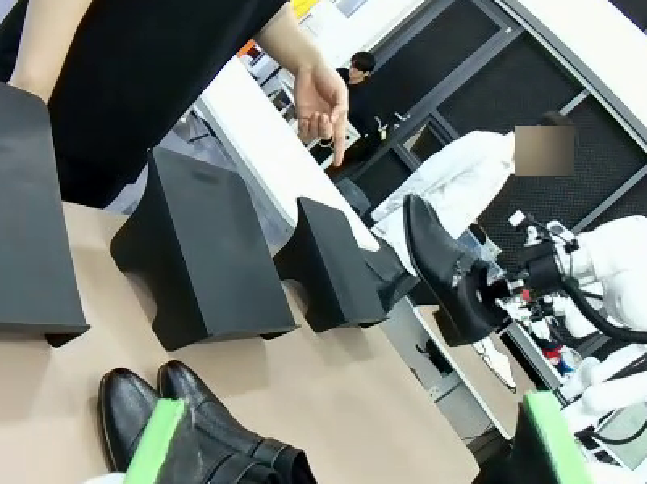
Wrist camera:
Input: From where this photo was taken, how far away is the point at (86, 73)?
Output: ~28.5 inches
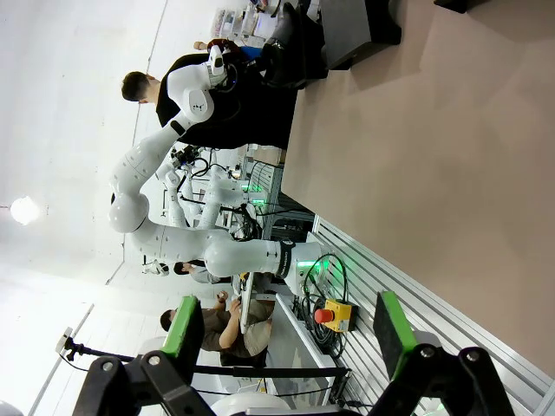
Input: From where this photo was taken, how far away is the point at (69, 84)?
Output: ~148.8 inches
